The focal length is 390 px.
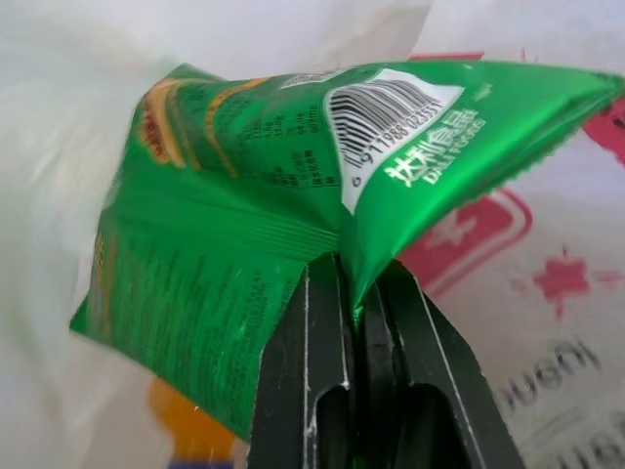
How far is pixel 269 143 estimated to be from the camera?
0.356 ft

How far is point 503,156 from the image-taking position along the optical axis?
0.224 ft

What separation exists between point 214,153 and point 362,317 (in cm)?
8.1

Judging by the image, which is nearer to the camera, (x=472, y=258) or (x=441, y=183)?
(x=441, y=183)

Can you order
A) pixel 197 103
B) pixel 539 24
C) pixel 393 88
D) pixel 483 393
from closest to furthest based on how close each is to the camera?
pixel 483 393 → pixel 393 88 → pixel 197 103 → pixel 539 24

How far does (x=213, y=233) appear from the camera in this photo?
0.401ft

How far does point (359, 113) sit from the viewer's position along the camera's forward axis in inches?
3.45

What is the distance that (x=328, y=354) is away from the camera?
0.059 meters

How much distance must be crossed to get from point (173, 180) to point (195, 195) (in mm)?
13

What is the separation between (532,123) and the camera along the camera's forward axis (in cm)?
6.9

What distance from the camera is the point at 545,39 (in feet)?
0.603

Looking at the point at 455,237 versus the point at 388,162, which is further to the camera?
the point at 455,237

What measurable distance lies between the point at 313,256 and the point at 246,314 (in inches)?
1.01

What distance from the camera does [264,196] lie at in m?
0.115

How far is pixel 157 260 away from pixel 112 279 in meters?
0.032

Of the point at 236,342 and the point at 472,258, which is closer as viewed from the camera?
the point at 236,342

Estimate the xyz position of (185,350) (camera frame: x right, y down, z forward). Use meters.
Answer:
(-0.039, 0.037, 0.120)

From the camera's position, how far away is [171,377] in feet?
0.417

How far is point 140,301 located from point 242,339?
0.052m

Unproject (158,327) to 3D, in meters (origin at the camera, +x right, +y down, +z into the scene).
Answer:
(-0.051, 0.032, 0.130)

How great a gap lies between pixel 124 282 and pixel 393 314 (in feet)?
0.374

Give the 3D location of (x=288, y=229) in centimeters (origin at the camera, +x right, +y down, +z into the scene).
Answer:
(-0.6, -0.1, 10.9)

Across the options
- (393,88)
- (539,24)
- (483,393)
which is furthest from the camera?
(539,24)
